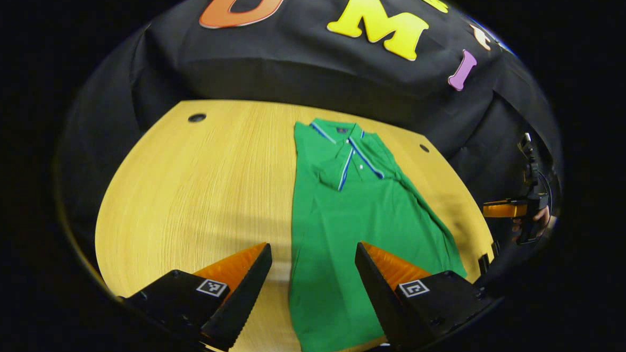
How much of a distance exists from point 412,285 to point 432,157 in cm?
64.9

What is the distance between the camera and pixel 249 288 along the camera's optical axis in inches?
3.08

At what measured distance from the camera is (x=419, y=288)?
2.18 inches

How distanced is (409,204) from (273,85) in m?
0.538

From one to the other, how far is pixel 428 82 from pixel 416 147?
318mm

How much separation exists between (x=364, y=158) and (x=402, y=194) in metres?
0.125

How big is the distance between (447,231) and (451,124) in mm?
734

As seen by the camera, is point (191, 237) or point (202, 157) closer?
point (191, 237)

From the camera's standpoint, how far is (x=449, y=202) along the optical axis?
1.176 feet

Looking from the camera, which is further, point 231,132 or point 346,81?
point 346,81

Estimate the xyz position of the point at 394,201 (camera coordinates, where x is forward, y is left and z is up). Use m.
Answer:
(0.298, -0.158, -0.056)

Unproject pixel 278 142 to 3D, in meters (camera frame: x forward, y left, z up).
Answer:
(0.351, 0.072, 0.080)

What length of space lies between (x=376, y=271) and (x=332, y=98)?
58.1cm

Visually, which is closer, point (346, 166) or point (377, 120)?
point (346, 166)

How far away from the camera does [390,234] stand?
0.787 ft

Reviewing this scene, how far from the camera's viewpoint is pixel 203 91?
42.1 centimetres

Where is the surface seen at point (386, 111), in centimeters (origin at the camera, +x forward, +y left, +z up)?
(58.5, -28.8, 29.3)

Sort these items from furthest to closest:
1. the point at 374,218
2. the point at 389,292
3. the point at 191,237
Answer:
the point at 374,218, the point at 191,237, the point at 389,292

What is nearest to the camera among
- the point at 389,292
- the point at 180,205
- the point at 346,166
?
the point at 389,292

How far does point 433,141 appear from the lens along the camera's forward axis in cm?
72.9

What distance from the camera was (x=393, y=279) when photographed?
0.251 ft

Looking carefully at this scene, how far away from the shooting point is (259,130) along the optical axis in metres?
0.374

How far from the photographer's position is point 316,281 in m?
0.167
